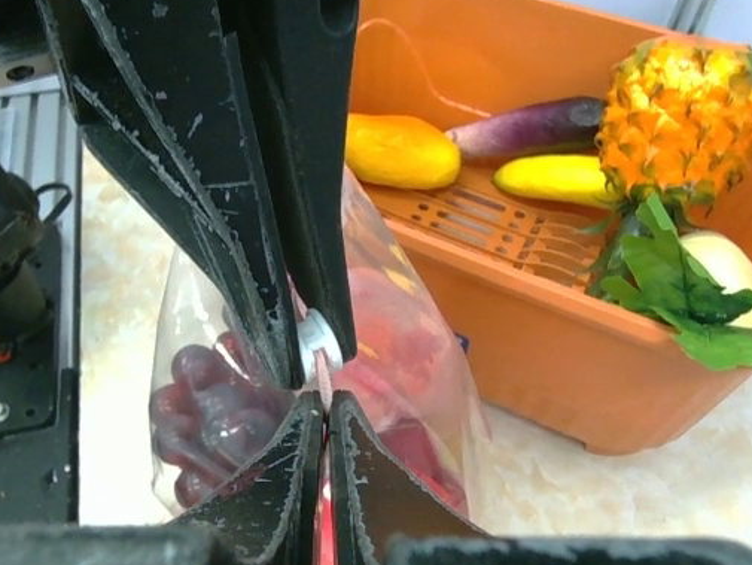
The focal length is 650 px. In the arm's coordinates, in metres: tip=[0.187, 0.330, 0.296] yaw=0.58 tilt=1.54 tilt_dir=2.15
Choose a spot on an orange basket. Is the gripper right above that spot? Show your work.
Orange basket: pixel (594, 358)
Going straight down, the gripper lands at: (328, 404)
Offset right in the picture ≈ 0.144 m
Offset up in the picture ≈ 0.119 m
Picture right, in the arm's axes = (cos(yaw), sin(yaw)) = (cos(0.58), sin(0.58)) = (0.836, 0.548)
Picture up, in the arm's axes = (-sin(yaw), cos(yaw)) = (-0.548, 0.836)
Move = offset right × picture right + offset up × picture up = 0.144 × (0.836, 0.548) + 0.119 × (-0.548, 0.836) = (0.055, 0.178) m
Target = tip + move = (0.187, 0.330) + (0.055, 0.178) = (0.242, 0.508) m
Length of the move = √(0.055² + 0.178²) = 0.186 m
Lined up (within 0.02 m)? 0.186 ≥ 0.02, so no
